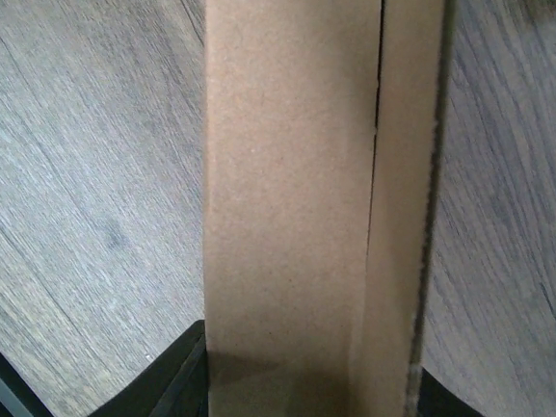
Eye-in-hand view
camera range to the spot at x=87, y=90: 0.19 meters.
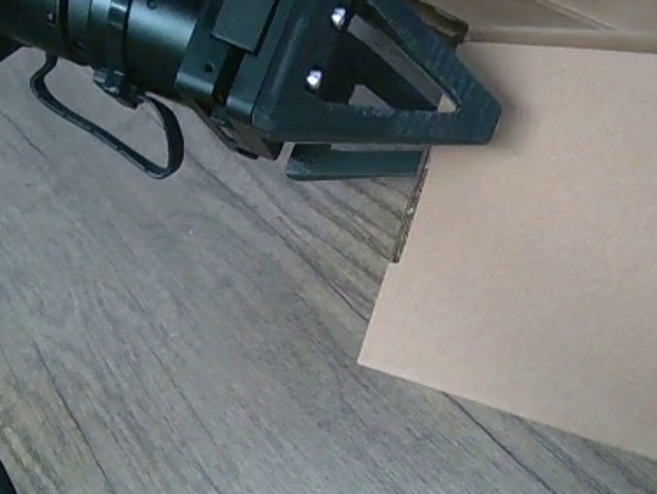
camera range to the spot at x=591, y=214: 0.23 meters.
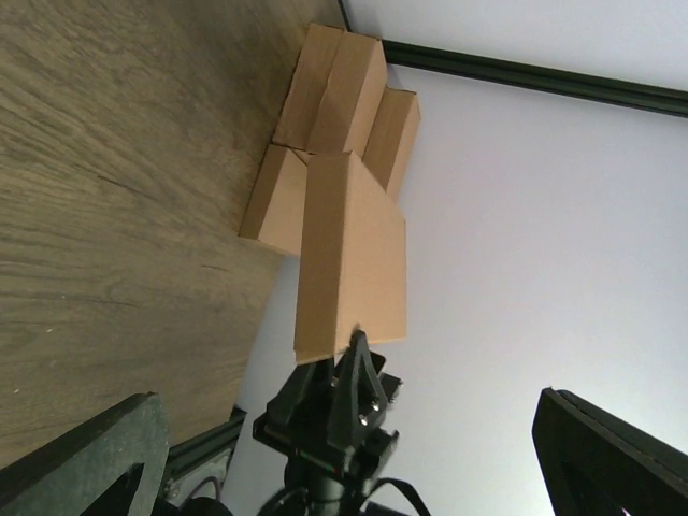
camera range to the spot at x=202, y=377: 0.59 meters.
